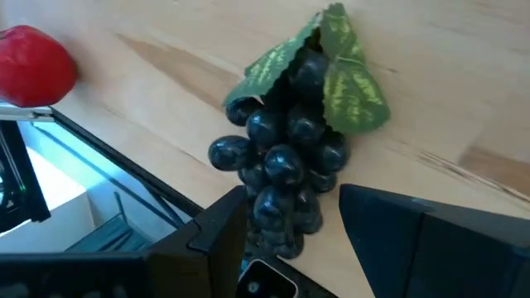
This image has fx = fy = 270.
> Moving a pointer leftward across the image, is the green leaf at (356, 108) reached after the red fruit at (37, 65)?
no
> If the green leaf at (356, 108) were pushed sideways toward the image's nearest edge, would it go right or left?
right
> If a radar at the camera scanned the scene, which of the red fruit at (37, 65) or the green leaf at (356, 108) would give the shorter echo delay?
the green leaf
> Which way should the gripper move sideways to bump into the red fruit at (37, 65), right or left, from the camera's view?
left
